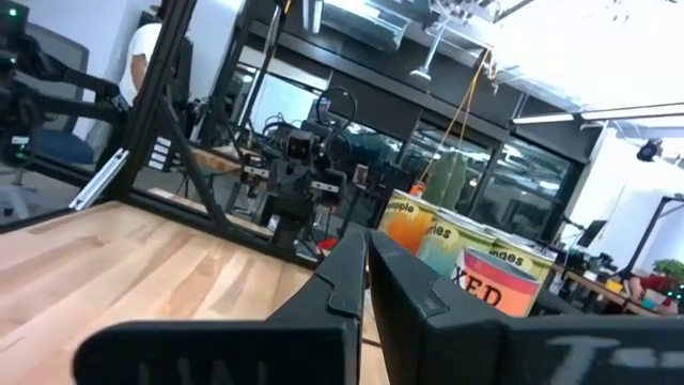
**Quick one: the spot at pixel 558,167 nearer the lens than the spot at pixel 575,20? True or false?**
False

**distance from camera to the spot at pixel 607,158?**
About 480 centimetres

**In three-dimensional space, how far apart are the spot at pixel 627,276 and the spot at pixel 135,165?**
About 415 centimetres

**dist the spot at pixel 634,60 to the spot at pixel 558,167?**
About 177 centimetres

